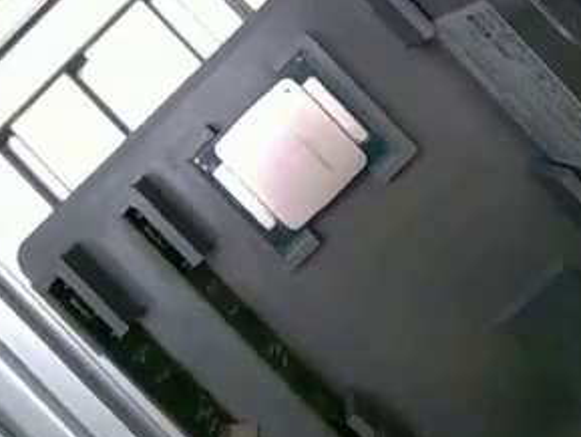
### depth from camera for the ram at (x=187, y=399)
Approximately 28.7 cm.

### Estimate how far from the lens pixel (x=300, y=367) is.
Approximately 29.3 cm.

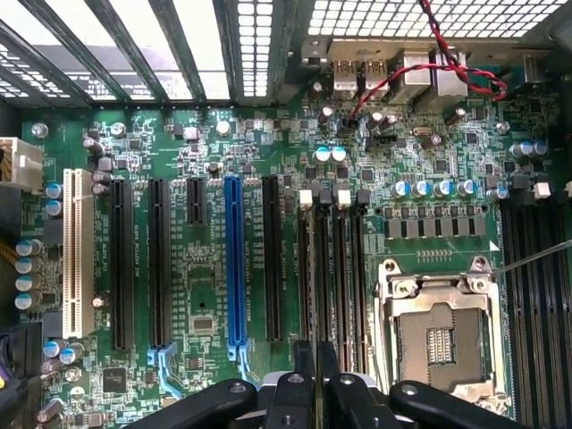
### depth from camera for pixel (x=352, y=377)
Approximately 10.4 cm.

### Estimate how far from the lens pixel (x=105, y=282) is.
Approximately 19.0 cm.

